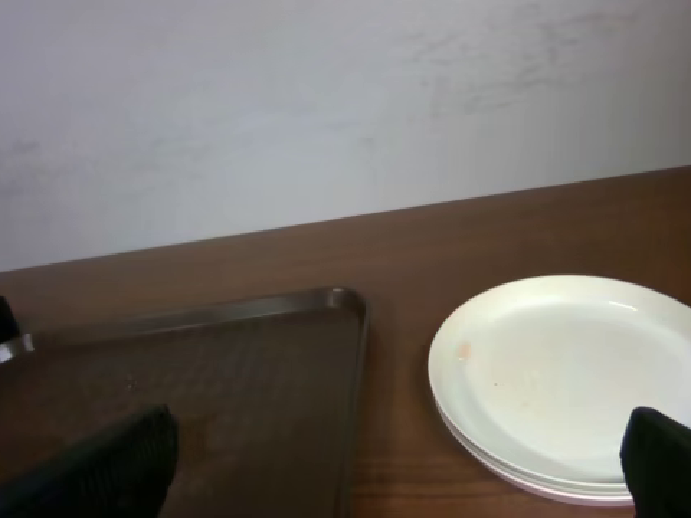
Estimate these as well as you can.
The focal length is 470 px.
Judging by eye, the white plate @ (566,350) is 0.330 m from the camera.
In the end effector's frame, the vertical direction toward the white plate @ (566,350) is down.
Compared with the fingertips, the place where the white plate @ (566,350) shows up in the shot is higher.
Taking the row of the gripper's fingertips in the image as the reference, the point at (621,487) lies below it.
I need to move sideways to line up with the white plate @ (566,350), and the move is 0.118 m right.
